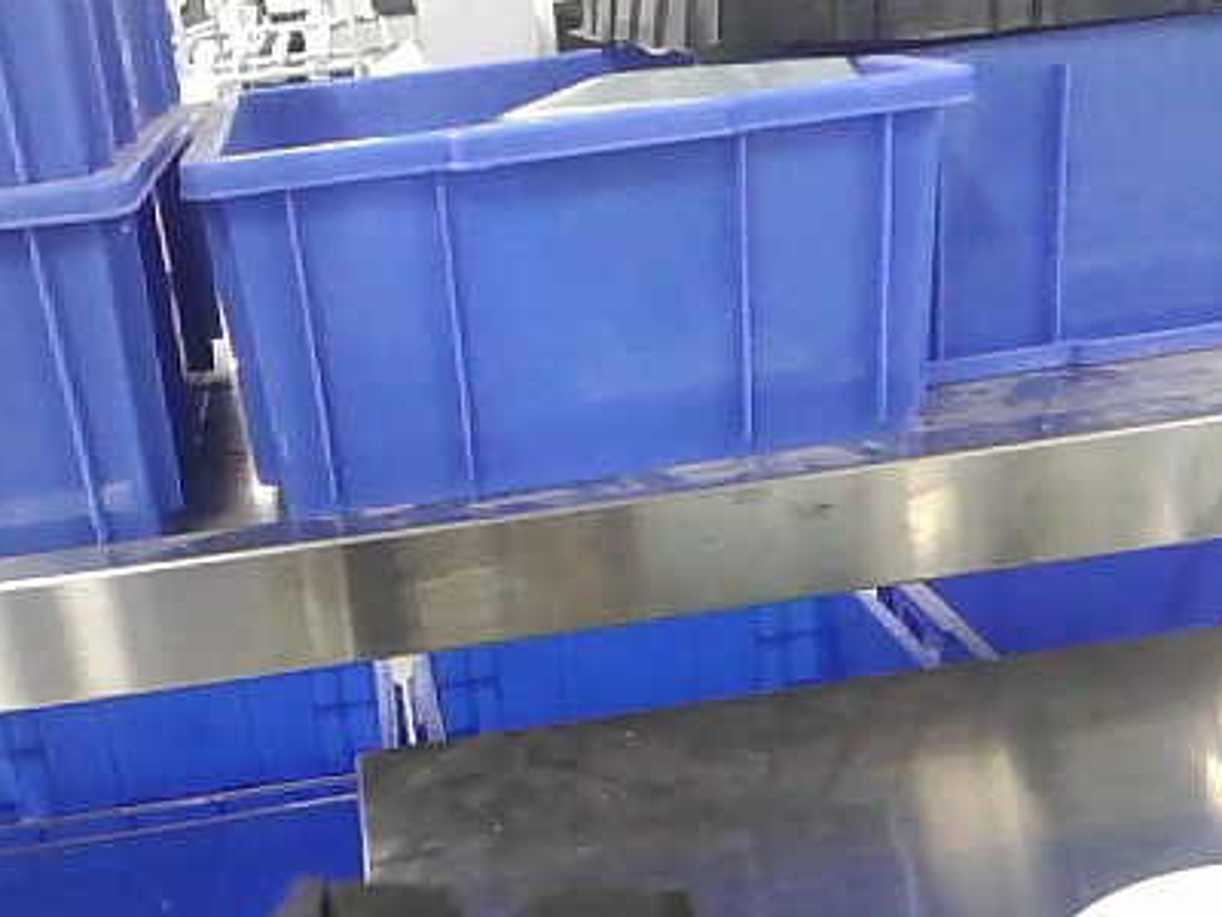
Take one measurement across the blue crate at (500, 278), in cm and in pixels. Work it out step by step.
Actual size ≈ 31.8 cm
Endpoints: (226, 310), (930, 228)
Apparent size = √((930 - 226)² + (310 - 228)²) = 709 px
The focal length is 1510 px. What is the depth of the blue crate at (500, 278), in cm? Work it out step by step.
Depth = focal length × actual size / apparent size = 1510 × 31.8 / 709 = 67.7 cm
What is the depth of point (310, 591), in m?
0.654
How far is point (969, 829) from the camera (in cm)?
56.9
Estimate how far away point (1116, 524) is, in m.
0.674
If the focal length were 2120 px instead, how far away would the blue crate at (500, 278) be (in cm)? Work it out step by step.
Depth = focal length × actual size / apparent size = 2120 × 31.8 / 709 = 95.1 cm
